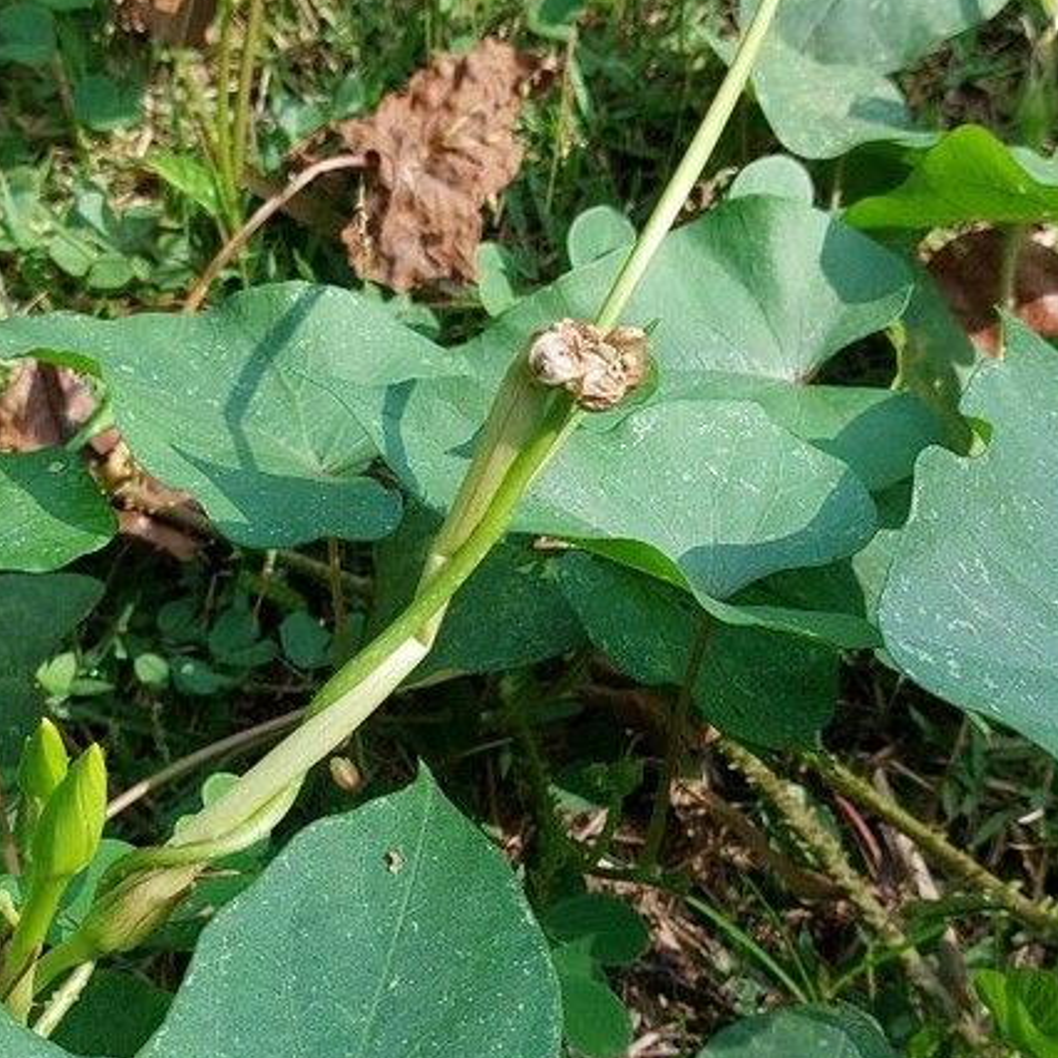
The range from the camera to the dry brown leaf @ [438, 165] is 43 cm.
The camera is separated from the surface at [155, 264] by 44 cm.
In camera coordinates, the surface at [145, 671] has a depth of 40 cm.
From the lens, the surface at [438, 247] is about 43 cm away.
